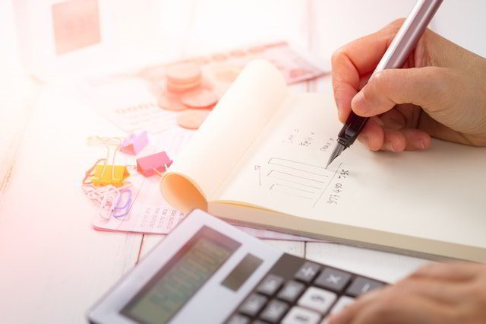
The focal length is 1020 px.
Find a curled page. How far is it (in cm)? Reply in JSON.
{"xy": [224, 136], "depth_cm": 57.9}
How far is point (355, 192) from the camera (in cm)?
55.1
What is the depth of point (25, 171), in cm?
59.9
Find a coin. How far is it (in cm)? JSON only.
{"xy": [199, 98], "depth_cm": 66.7}
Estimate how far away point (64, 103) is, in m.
0.666
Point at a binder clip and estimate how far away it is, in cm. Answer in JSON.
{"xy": [109, 175], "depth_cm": 58.7}
